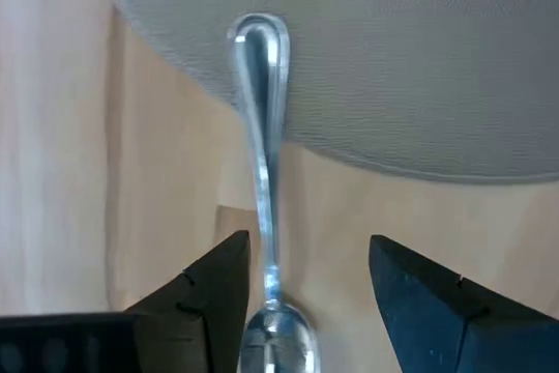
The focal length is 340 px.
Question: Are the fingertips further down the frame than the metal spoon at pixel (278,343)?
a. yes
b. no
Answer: b

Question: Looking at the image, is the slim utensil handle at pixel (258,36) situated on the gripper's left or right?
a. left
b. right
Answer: a

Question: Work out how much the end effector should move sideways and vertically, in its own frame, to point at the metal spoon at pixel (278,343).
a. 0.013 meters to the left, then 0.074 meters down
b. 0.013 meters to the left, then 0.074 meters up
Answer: a

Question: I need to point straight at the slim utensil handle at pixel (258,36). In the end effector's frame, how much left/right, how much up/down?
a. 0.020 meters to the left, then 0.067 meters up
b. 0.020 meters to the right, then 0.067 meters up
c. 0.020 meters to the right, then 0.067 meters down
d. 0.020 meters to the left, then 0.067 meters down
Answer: a

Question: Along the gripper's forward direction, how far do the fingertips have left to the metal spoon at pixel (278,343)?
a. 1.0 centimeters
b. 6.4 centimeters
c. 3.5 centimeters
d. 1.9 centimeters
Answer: c

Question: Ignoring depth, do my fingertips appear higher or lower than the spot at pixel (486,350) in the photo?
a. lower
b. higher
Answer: b

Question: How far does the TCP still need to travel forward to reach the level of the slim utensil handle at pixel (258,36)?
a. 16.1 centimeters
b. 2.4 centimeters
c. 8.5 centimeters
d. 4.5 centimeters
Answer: d

